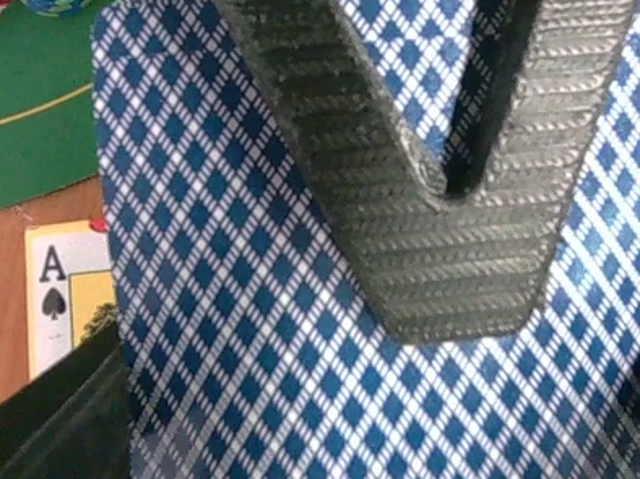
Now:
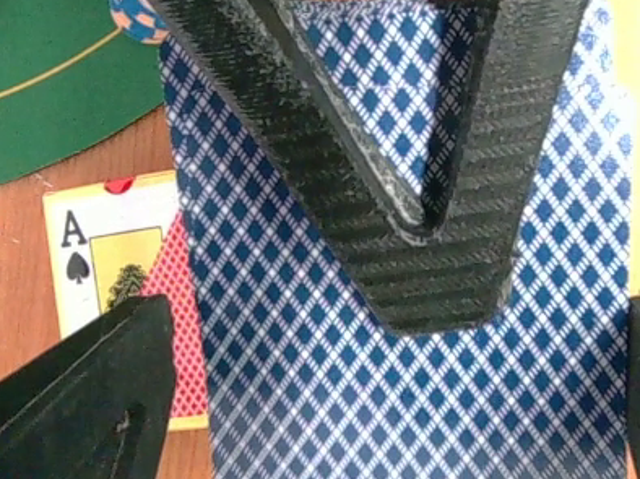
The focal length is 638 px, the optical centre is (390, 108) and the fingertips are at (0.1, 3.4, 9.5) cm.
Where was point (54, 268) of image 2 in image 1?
[29, 302]
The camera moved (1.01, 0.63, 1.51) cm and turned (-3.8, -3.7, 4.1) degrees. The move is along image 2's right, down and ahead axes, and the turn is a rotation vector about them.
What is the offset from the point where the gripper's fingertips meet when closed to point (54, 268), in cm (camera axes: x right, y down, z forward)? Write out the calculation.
Same point in image 1: (29, 302)
Lens distortion: small
Without the rotation = (29, 302) rotated by (3.8, 3.7, -4.1) degrees = (100, 274)
Parallax in x = 100 - 54 = 46 px
Pixels from centre = 100 - 390 = -290 px
Depth = (focal length · move right - pixels from centre · move ahead) / parallax = (638 · 1.01 - (-290) · 1.51) / 46 = (644.38 - (-437.9)) / 46 = 1082.28 / 46 = 23.5 cm
Right of the camera ≈ -12.5 cm
Down from the camera ≈ 6.0 cm
From the fingertips = (right, down, depth) - fingertips = (-12.5, 6.0, 23.5) - (0.1, 3.4, 9.5) = (-12.6, 2.6, 14.0) cm
Would the fingertips close on that exact spot? no
